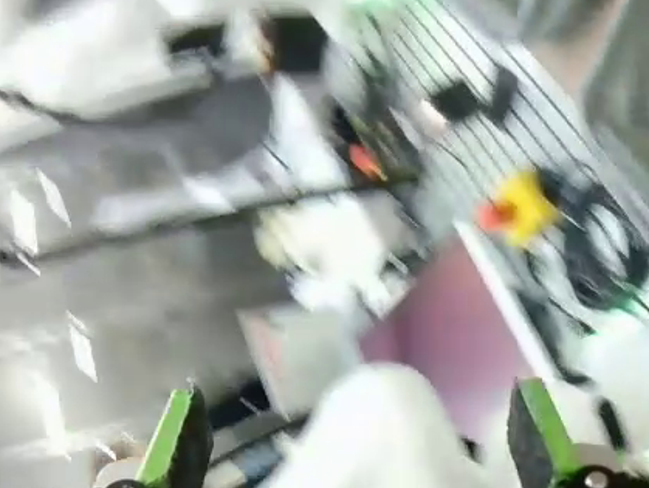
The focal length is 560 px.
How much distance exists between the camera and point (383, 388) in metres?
0.461

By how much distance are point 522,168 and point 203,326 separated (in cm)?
267.3

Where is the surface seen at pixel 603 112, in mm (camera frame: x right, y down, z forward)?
(187, -90, 338)

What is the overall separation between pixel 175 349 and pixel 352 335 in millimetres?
2091

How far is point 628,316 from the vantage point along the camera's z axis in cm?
55.7

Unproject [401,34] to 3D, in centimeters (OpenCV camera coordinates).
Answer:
(13.4, -36.8, 93.1)

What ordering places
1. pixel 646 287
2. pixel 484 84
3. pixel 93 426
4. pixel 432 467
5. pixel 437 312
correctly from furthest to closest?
pixel 93 426 → pixel 437 312 → pixel 484 84 → pixel 646 287 → pixel 432 467

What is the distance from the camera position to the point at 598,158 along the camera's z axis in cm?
33.9

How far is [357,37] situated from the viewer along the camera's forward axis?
98.4cm

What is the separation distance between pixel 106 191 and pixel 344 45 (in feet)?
9.031

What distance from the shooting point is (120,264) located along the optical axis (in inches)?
123.36

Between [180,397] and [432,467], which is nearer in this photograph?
[180,397]

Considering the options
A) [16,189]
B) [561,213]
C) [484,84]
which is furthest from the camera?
[16,189]

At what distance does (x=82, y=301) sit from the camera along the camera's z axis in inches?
118.68

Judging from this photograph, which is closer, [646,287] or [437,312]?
[646,287]

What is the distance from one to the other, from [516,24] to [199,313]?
2.934m

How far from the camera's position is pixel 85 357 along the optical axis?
2.929m

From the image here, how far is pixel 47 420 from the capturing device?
2790 millimetres

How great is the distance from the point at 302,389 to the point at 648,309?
776 millimetres

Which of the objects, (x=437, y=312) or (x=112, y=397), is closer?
(x=437, y=312)

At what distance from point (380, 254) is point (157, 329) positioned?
2345mm

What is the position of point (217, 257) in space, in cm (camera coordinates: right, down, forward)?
(-63.0, 8.1, 325.2)

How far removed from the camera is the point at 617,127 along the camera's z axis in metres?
0.339
